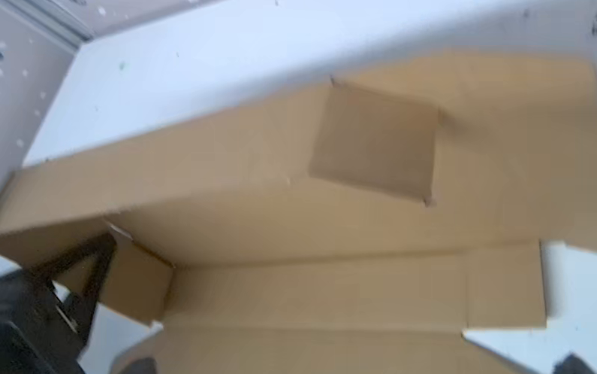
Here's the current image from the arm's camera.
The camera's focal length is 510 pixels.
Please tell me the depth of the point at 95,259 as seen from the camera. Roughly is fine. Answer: Roughly 43 cm from the viewpoint.
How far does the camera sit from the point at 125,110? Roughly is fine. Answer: 67 cm.
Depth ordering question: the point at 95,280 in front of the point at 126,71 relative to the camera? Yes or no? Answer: yes
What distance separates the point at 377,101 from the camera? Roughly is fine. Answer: Roughly 21 cm.
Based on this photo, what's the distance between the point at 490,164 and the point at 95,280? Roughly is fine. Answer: Roughly 31 cm in a straight line.
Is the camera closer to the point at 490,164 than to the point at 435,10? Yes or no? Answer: yes
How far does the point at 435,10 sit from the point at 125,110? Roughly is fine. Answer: 43 cm or so.
